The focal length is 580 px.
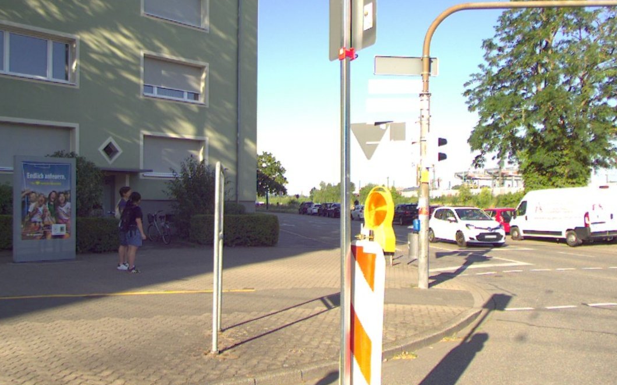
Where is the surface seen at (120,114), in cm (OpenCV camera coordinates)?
(-672, -266, 2010)

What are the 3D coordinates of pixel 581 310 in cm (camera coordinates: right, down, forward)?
(393, 165, 882)

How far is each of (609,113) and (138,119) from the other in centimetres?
2847

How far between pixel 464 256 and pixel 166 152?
11.5m

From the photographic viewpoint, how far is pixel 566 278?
12567 mm

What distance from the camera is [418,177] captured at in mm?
11437

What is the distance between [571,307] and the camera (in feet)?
29.8

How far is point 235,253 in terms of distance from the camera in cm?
1674

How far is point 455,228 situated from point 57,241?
14.7m

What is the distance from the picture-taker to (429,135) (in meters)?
11.1

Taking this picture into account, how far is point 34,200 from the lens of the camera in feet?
41.0

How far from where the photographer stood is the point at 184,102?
22.2 m

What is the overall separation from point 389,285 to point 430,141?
270 centimetres

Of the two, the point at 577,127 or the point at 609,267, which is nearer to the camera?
the point at 609,267

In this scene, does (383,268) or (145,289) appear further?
(383,268)

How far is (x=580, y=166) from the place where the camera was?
121 ft

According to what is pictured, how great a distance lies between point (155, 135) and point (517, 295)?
15102mm

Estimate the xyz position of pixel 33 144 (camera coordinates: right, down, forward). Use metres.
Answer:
(-9.00, -1.51, 18.12)

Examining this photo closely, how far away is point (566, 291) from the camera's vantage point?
1083 centimetres

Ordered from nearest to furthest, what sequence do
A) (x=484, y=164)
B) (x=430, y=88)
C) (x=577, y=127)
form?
1. (x=430, y=88)
2. (x=577, y=127)
3. (x=484, y=164)

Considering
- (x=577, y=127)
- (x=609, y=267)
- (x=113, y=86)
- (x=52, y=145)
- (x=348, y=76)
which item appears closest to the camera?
(x=348, y=76)

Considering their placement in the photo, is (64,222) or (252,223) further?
(252,223)

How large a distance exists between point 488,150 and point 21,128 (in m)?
31.9
